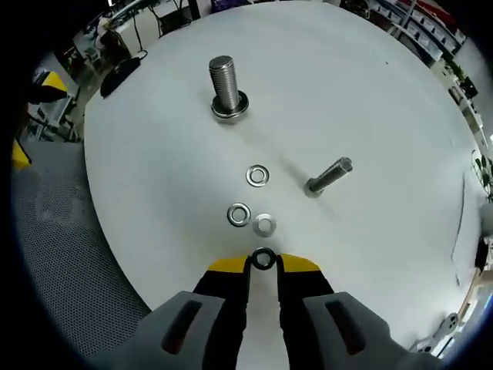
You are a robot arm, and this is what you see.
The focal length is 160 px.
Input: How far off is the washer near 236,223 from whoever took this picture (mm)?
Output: Its depth is about 130 mm.
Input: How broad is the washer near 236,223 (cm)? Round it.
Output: Just about 2 cm.
